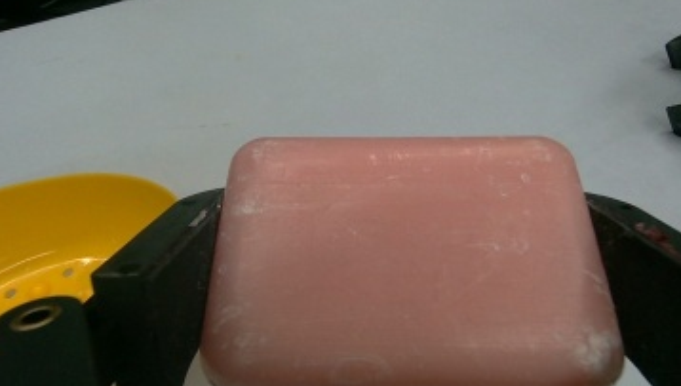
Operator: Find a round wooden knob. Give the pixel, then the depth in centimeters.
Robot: No round wooden knob in this image.
Operator: Tell me how far into the scene pixel (446, 305) sits, measured from the camera. (Unit: centimeters) Leave out the unit.
Robot: 7.0
Operator: Pixel (236, 206) further away than the yellow dish? True or false?
Robot: False.
